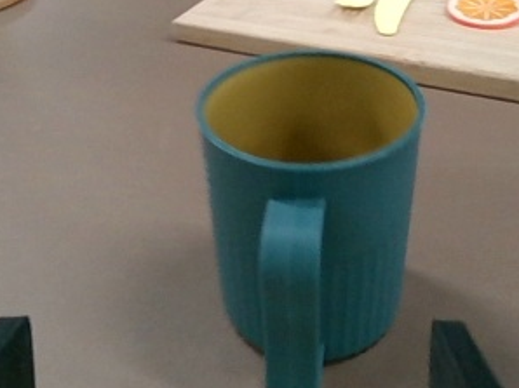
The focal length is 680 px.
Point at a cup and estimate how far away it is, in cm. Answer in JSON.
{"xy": [309, 129], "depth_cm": 28.9}
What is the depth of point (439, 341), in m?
0.141
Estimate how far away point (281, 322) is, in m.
0.207
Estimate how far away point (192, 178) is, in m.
0.368
